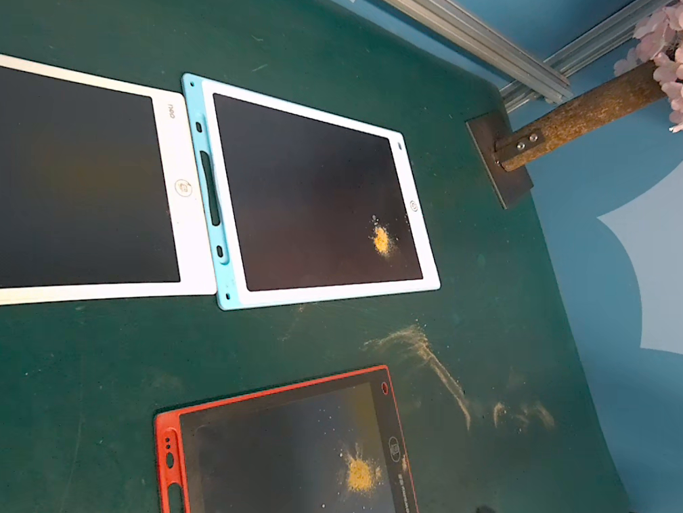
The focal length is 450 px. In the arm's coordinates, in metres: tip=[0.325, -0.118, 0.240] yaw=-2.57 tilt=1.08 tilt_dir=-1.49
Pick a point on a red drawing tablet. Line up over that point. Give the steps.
Red drawing tablet: at (287, 458)
Going straight down, the gripper lands at: (80, 488)
Error right in the image ≈ 0.133 m
Error up in the image ≈ 0.015 m
Image right, in the arm's axes = (cos(yaw), sin(yaw)) = (cos(-2.57), sin(-2.57)) = (-0.841, -0.541)
Image up, in the arm's axes = (-sin(yaw), cos(yaw)) = (0.541, -0.841)
Move = error right × image right + error up × image up = 0.133 × (-0.841, -0.541) + 0.015 × (0.541, -0.841) = (-0.104, -0.085) m
Target = tip + move = (0.325, -0.118) + (-0.104, -0.085) = (0.221, -0.203) m
Length of the move = √((-0.104)² + (-0.085)²) = 0.134 m
Already lined up (within 0.02 m)? 0.134 ≥ 0.02, so no
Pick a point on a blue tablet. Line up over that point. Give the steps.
Blue tablet: at (314, 213)
Going straight down, the gripper lands at: (80, 488)
Error right in the image ≈ 0.147 m
Error up in the image ≈ 0.209 m
Image right, in the arm's axes = (cos(yaw), sin(yaw)) = (cos(-2.57), sin(-2.57)) = (-0.841, -0.541)
Image up, in the arm's axes = (-sin(yaw), cos(yaw)) = (0.541, -0.841)
Move = error right × image right + error up × image up = 0.147 × (-0.841, -0.541) + 0.209 × (0.541, -0.841) = (-0.011, -0.255) m
Target = tip + move = (0.325, -0.118) + (-0.011, -0.255) = (0.314, -0.373) m
Length of the move = √((-0.011)² + (-0.255)²) = 0.255 m
Already lined up (within 0.02 m)? 0.255 ≥ 0.02, so no
